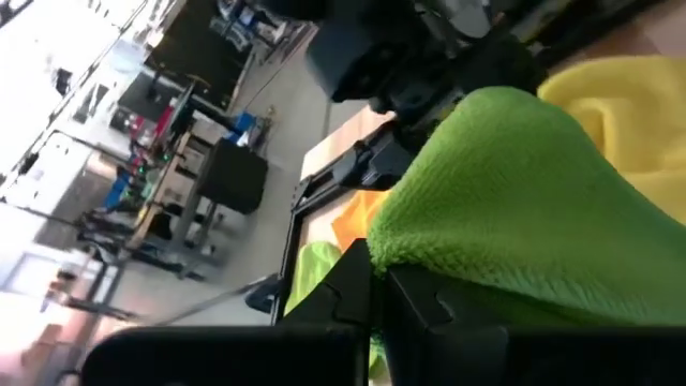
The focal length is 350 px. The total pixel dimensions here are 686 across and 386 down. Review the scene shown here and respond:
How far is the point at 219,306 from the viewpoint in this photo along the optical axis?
2988mm

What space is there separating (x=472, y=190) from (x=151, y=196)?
3.42 metres

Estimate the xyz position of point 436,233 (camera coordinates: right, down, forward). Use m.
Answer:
(0.025, 0.010, 0.094)

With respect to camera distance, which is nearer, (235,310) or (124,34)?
(235,310)

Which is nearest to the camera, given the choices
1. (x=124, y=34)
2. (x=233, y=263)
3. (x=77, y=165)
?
(x=233, y=263)

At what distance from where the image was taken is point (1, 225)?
325.8 centimetres

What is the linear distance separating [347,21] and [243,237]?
3.22m

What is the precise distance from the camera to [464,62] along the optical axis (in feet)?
0.62

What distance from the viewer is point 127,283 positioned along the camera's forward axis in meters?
3.77

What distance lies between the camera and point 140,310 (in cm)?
378.6

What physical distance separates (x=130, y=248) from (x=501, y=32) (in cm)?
350.0

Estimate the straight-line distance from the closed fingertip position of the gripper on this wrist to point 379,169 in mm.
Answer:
136

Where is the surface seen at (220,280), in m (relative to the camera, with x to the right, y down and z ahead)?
(-1.171, 0.788, 3.234)

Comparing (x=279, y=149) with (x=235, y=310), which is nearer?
(x=235, y=310)

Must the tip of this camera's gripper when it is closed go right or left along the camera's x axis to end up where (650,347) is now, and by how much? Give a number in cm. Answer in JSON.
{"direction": "right", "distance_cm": 2.1}

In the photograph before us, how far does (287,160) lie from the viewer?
319.3 cm

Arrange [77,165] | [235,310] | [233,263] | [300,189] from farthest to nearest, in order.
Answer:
[77,165] > [233,263] > [235,310] > [300,189]

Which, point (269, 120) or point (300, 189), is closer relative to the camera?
point (300, 189)

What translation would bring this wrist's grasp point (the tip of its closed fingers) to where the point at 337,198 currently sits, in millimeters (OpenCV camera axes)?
(-25, -14, 489)

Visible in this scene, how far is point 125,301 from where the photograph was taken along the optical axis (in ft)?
12.21

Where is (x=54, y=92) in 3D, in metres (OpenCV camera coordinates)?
(-3.068, -1.087, 3.613)

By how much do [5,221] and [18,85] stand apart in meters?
1.37

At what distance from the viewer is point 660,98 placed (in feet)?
0.84

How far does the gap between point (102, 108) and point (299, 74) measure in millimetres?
2225

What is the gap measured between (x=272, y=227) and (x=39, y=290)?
2.54 m

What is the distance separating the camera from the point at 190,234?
3378 millimetres

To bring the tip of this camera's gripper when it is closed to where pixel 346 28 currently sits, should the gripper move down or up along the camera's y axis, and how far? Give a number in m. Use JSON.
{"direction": "up", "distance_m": 0.108}
